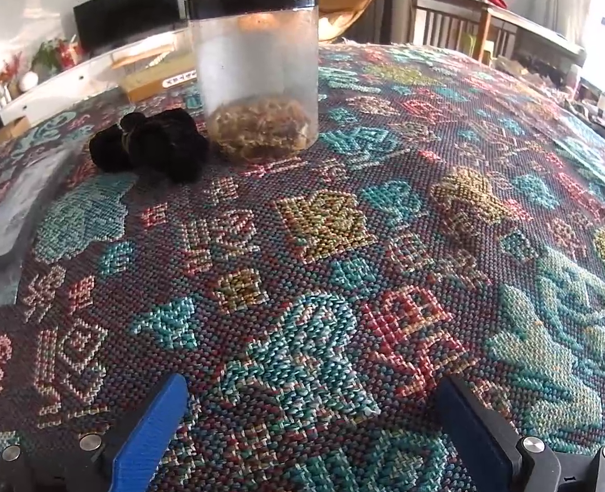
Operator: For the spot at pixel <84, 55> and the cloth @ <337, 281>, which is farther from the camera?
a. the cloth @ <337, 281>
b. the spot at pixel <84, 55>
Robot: b
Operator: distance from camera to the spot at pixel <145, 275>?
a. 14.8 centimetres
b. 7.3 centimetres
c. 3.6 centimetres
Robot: a
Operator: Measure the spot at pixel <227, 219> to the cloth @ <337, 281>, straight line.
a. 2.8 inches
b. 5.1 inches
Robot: a
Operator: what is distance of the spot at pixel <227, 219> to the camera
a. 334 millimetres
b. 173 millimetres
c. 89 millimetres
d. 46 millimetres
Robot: b
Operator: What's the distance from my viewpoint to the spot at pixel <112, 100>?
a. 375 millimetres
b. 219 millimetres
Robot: a
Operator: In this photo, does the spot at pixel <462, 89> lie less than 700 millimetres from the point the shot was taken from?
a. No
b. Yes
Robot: b
